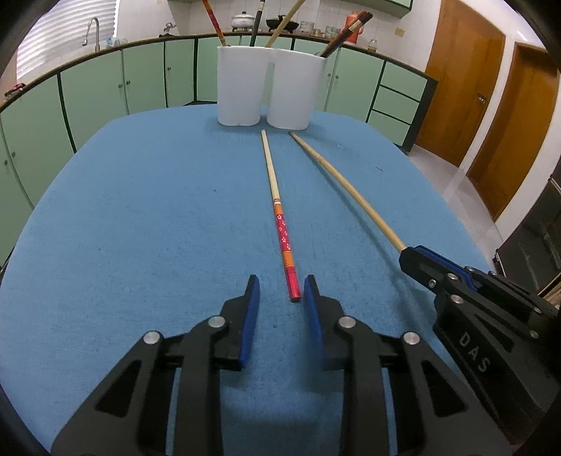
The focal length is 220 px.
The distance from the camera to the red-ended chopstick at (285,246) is 150 mm.
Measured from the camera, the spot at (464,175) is 1800 mm away.
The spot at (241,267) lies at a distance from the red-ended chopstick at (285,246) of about 34 mm.
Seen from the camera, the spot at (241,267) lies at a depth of 139 mm.
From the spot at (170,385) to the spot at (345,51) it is 1860 mm.
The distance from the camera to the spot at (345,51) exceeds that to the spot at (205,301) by 1037 mm.
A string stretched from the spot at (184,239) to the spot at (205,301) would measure 52 mm.
